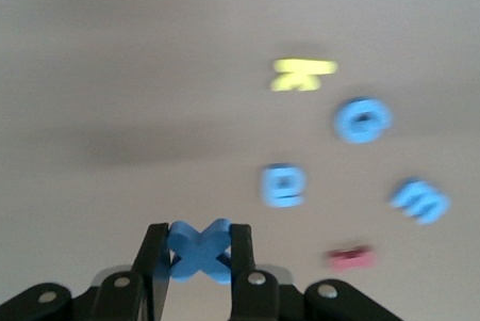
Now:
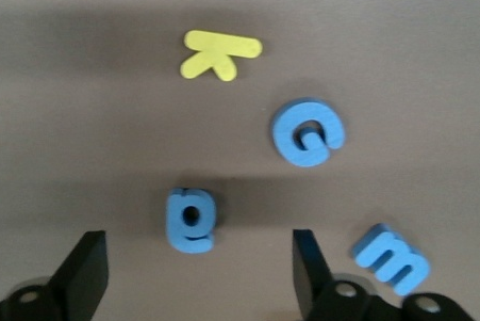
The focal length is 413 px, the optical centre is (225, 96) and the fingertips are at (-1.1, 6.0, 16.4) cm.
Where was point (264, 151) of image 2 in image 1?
[333, 134]
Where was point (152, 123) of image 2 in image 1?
[255, 122]
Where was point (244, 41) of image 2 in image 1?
[322, 63]
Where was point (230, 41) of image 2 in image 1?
[313, 64]
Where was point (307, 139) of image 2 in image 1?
[365, 124]
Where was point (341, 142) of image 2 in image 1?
[389, 124]
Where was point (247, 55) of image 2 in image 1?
[325, 73]
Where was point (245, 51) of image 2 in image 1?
[324, 70]
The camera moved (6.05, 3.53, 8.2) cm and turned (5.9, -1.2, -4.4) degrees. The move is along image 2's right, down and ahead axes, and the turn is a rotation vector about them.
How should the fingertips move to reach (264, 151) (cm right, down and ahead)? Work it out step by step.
Match in image 1: (333, 134)
Lens distortion: small
Corrected for the turn = (333, 134) rotated by (-5.9, 1.2, 4.4) degrees = (339, 187)
Parallax in x = 339 - 264 = 75 px
Pixels from centre = 339 - 225 = 114 px
Depth = (focal length · move right - pixels from centre · move ahead) / parallax = (413 · 6.05 - 114 · 8.2) / 75 = (2498.65 - 934.8) / 75 = 1563.85 / 75 = 20.9 cm
Right of the camera = (x - centre x) · depth / focal length = (264 - 225) · 20.9 / 413 = 2.0 cm
Down from the camera = (y - centre y) · depth / focal length = (151 - 96) · 20.9 / 413 = 2.8 cm
Offset = (right, down, depth) - fingertips = (2.0, 2.8, 20.9) - (-1.1, 6.0, 16.4) = (3.1, -3.2, 4.5) cm
Would closing now pinch that exact spot? no
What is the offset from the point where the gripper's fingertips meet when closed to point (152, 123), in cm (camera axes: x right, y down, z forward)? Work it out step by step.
Match in image 1: (255, 122)
Lens distortion: small
Corrected for the turn = (255, 122) rotated by (-5.9, 1.2, 4.4) degrees = (260, 168)
Parallax in x = 260 - 152 = 108 px
Pixels from centre = 260 - 225 = 35 px
Depth = (focal length · move right - pixels from centre · move ahead) / parallax = (413 · 6.05 - 35 · 8.2) / 108 = (2498.65 - 287) / 108 = 2211.65 / 108 = 20.5 cm
Right of the camera = (x - centre x) · depth / focal length = (152 - 225) · 20.5 / 413 = -3.6 cm
Down from the camera = (y - centre y) · depth / focal length = (123 - 96) · 20.5 / 413 = 1.3 cm
Offset = (right, down, depth) - fingertips = (-3.6, 1.3, 20.5) - (-1.1, 6.0, 16.4) = (-2.5, -4.7, 4.1) cm
Would closing now pinch that exact spot? no
